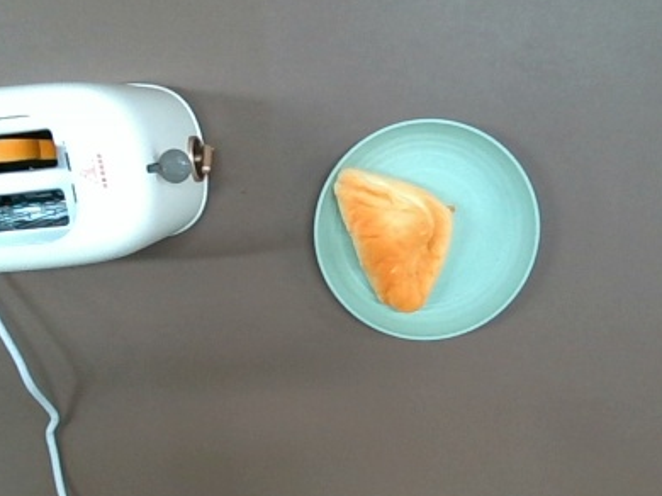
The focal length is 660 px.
* **the toaster button at pixel x=175, y=163 to the cream-white toaster at pixel x=26, y=177 dist (cm):** 10.5
* **width (the pale green plate) (cm):** 20.2
* **closer to viewer the toaster button vs the pale green plate:** toaster button
